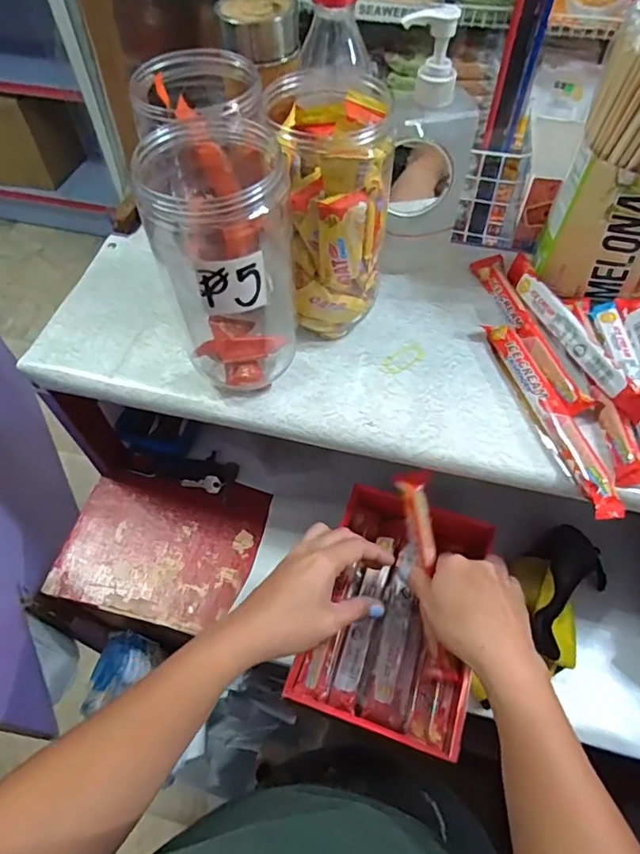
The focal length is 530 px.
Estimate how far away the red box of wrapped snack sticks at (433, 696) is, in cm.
49.5
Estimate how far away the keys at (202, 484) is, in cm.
62.6
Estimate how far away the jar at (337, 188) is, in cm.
42.5
